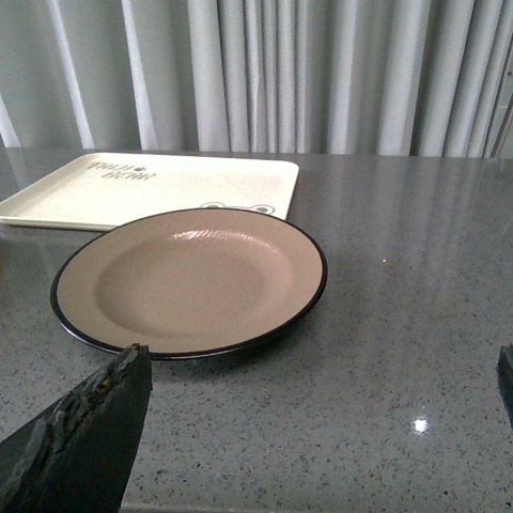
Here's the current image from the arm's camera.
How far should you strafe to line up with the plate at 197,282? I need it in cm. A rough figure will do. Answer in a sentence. The side-to-side move that centers the gripper on the plate at 197,282 is 9 cm left.
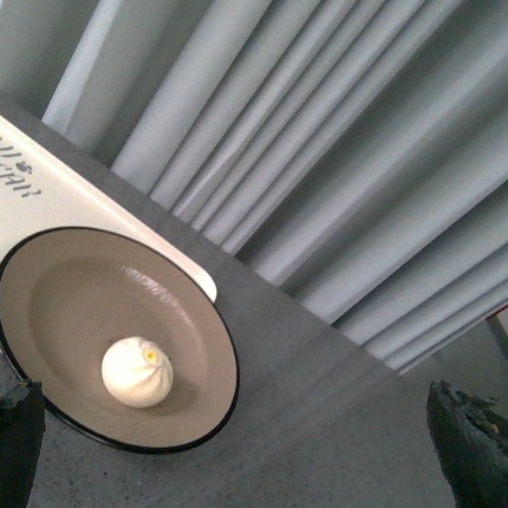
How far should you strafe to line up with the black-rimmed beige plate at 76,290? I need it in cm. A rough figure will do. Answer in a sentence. The side-to-side move that centers the gripper on the black-rimmed beige plate is 11 cm left.
